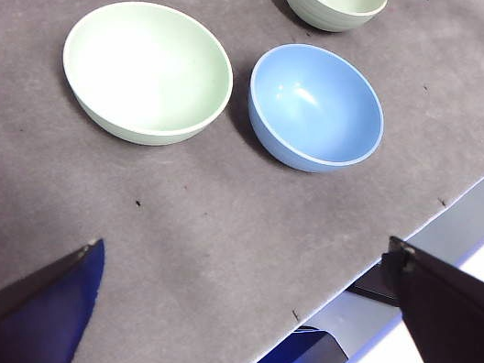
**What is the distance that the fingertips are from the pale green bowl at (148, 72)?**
30.9 cm

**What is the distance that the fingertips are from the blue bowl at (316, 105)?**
34.3 cm

